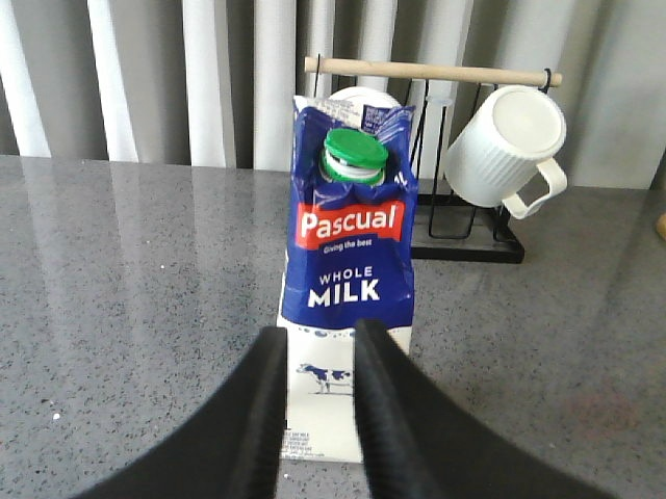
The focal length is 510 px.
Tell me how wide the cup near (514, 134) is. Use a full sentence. Edge to edge, the cup near (514, 134) spans 9.8 centimeters.
